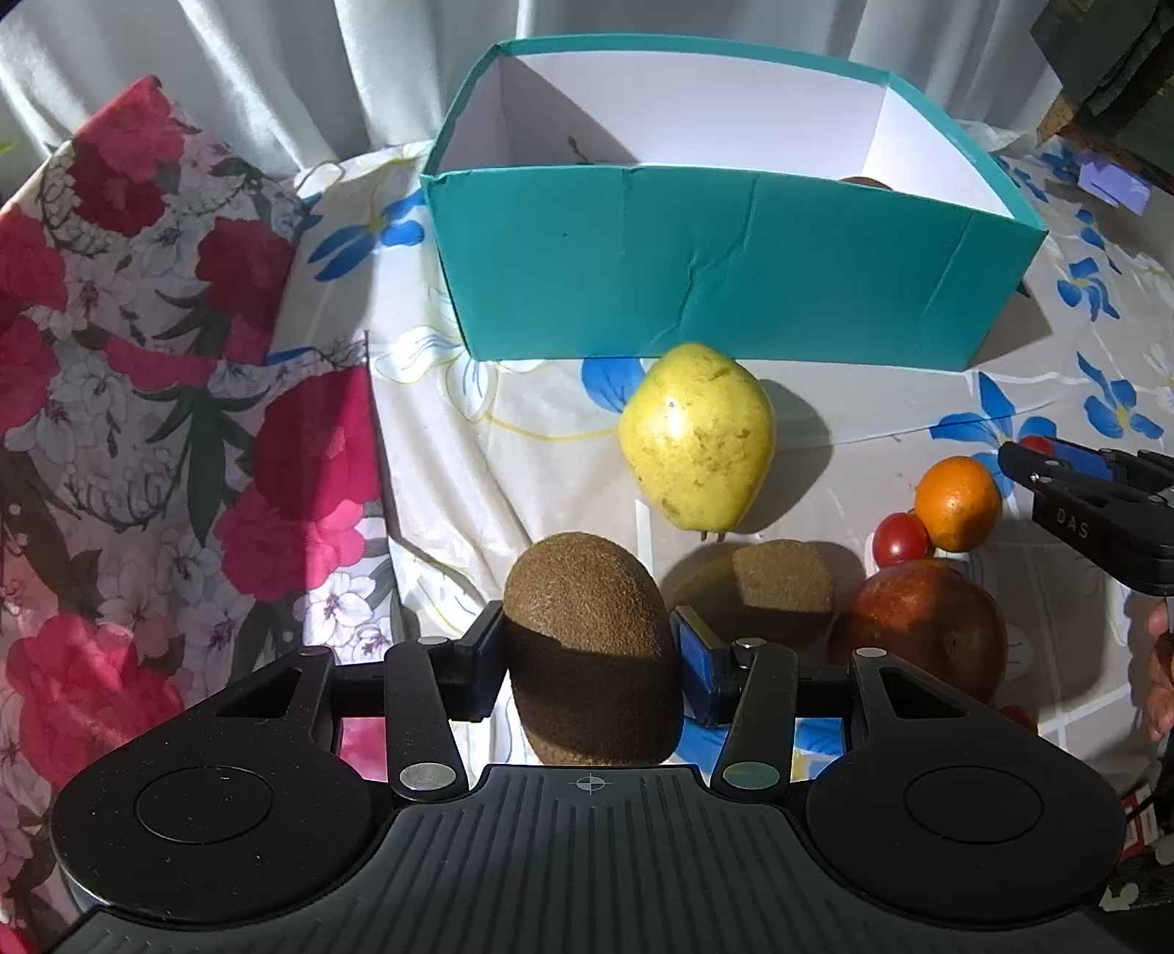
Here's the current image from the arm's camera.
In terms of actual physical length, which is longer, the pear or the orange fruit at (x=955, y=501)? pear
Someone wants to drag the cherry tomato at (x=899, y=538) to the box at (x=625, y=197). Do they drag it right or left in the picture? left
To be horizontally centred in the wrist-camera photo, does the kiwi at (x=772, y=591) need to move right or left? left
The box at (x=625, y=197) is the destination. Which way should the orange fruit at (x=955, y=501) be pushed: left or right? left
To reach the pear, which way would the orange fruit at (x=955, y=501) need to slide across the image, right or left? left
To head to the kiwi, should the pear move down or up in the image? down
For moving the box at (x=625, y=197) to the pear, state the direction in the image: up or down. down
